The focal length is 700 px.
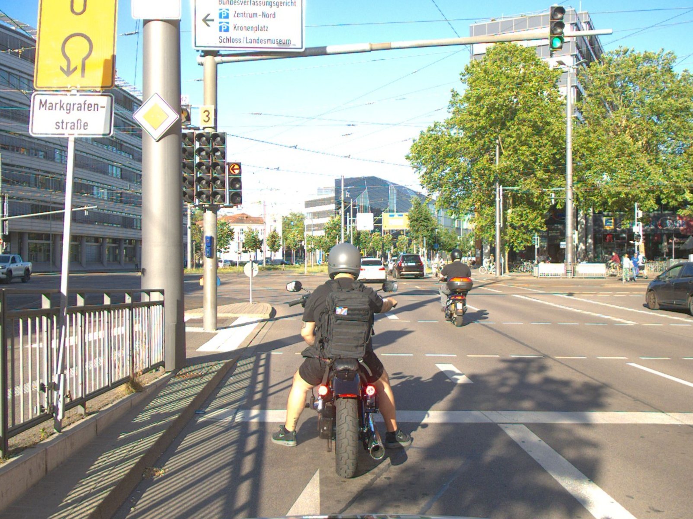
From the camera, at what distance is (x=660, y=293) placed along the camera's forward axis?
2184cm

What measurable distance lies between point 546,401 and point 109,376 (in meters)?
4.54

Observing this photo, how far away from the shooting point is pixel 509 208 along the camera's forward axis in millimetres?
66342

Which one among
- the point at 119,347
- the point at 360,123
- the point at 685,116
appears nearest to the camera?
the point at 119,347

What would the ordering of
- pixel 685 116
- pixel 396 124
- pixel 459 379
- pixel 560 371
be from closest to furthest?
pixel 459 379, pixel 560 371, pixel 396 124, pixel 685 116

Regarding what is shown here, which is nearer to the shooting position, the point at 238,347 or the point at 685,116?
the point at 238,347

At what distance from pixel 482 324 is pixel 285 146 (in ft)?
42.2

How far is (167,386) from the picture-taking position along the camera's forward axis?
7628 millimetres

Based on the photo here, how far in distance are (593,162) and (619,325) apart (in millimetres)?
48738

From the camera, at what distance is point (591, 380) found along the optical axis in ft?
29.6

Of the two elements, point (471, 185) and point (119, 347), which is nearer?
point (119, 347)

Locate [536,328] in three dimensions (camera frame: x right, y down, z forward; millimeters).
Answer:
(4287, 1480, 15829)

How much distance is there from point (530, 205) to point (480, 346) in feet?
207

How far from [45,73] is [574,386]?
6.66 meters

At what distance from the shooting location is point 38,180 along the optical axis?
7779 centimetres

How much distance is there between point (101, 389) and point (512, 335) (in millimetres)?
10110

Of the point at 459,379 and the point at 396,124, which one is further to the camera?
the point at 396,124

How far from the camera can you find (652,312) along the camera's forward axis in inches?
801

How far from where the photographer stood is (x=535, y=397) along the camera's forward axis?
25.7ft

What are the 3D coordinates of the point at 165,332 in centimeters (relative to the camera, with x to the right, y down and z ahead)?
(-217, 84, 836)

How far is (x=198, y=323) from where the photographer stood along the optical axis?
15186 millimetres

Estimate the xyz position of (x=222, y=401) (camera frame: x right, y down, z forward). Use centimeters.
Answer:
(-133, 144, 745)

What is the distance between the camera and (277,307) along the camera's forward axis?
20261mm
